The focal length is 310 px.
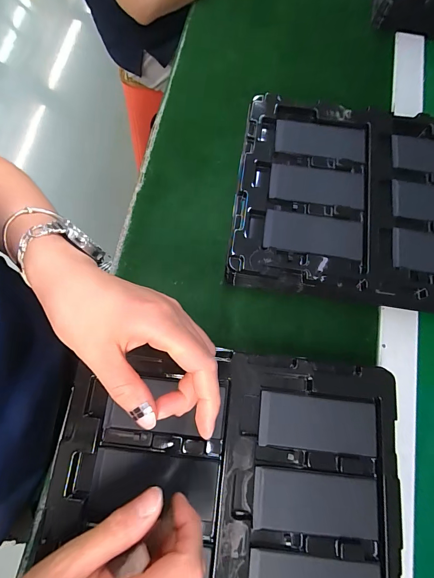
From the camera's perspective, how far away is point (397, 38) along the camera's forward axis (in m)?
0.43

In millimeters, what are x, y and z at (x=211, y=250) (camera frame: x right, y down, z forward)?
(-6, -44, 347)

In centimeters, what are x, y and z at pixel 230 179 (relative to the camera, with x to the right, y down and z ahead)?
(1.7, -13.4, 37.3)

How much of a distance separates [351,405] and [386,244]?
161 millimetres

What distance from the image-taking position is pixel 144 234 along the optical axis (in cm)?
35.3

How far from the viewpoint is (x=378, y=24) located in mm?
430

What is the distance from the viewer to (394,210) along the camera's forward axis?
12.52 inches

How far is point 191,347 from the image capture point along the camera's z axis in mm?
184

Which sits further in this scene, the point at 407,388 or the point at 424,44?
the point at 424,44

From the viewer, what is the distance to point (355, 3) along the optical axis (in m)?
0.43

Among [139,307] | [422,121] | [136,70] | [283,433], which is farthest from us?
[136,70]

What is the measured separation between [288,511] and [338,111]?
39.8 cm

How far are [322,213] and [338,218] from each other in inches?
0.65

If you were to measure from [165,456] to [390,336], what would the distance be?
253 mm

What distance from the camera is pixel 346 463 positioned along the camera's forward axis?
252mm

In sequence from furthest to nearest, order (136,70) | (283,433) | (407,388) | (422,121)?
(136,70) → (422,121) → (407,388) → (283,433)

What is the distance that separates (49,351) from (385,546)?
0.33 m

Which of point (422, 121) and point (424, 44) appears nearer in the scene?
point (422, 121)

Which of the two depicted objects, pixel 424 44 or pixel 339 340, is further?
pixel 424 44

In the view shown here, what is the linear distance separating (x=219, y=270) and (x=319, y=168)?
155 millimetres

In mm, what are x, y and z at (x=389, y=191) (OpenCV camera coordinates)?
(182, -103, 322)

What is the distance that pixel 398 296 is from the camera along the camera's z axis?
30.3 centimetres

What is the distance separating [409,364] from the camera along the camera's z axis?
1.049 feet
